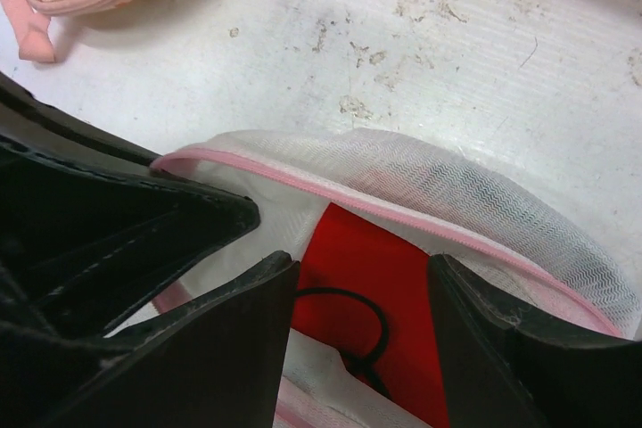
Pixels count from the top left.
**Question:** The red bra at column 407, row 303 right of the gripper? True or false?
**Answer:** True

